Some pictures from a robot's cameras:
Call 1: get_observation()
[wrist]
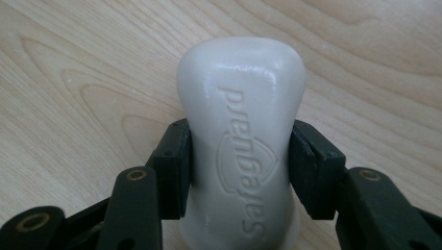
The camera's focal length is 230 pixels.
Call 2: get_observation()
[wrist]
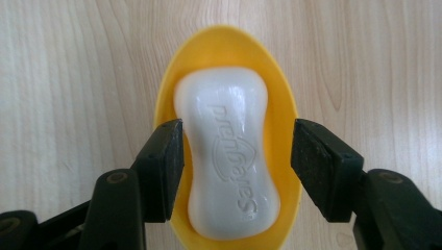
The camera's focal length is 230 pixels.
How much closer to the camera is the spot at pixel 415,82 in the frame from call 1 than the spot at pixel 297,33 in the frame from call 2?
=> 5.7 centimetres
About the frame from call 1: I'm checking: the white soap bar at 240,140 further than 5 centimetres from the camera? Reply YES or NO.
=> YES
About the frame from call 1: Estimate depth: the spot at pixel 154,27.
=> about 12.8 centimetres
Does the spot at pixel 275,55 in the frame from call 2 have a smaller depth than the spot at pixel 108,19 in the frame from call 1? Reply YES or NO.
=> NO
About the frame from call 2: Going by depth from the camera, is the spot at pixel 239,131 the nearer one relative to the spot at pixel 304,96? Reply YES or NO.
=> YES
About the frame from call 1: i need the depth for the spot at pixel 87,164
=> about 12.0 centimetres
